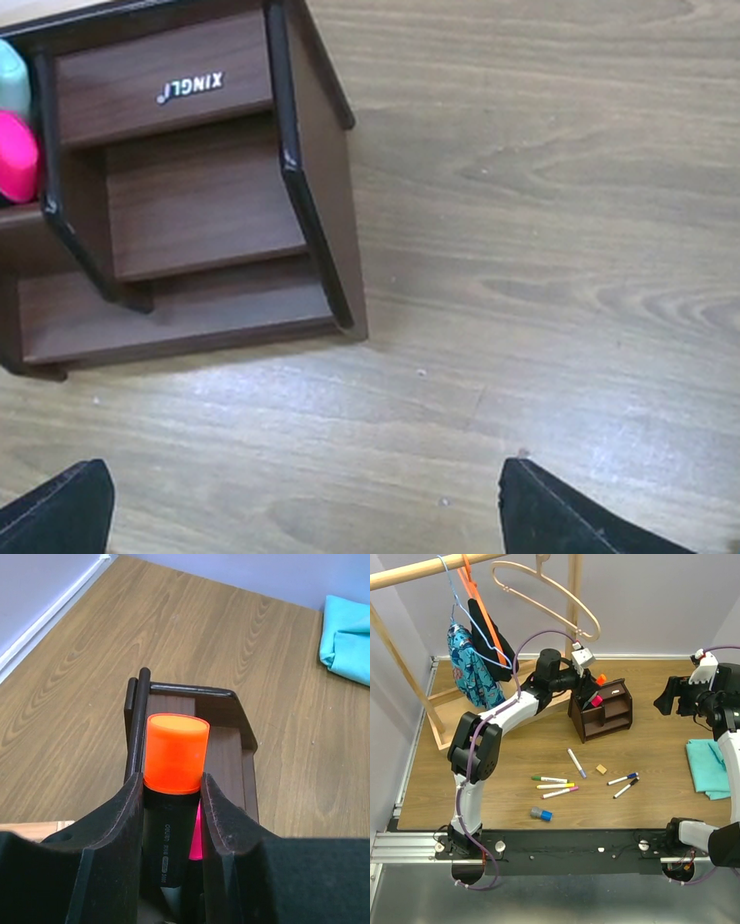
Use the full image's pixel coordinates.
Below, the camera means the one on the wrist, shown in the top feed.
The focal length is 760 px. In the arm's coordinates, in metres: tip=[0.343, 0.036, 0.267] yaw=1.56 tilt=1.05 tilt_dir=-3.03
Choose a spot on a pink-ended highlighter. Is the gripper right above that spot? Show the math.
Pink-ended highlighter: pixel (11, 155)
Spot straight below the gripper: (422, 495)
Error right in the picture ≈ -0.141 m
Error up in the picture ≈ 0.130 m
Picture right, in the arm's axes = (cos(yaw), sin(yaw)) = (cos(1.56), sin(1.56)) = (0.011, 1.000)
Picture up, in the arm's axes = (-sin(yaw), cos(yaw)) = (-1.000, 0.011)
Move = error right × picture right + error up × picture up = -0.141 × (0.011, 1.000) + 0.130 × (-1.000, 0.011) = (-0.132, -0.140) m
New position = tip + move = (0.343, 0.036) + (-0.132, -0.140) = (0.211, -0.104) m
Distance to move = √((-0.132)² + (-0.140)²) = 0.192 m
Lined up (within 0.02 m)? 0.192 ≥ 0.02, so no
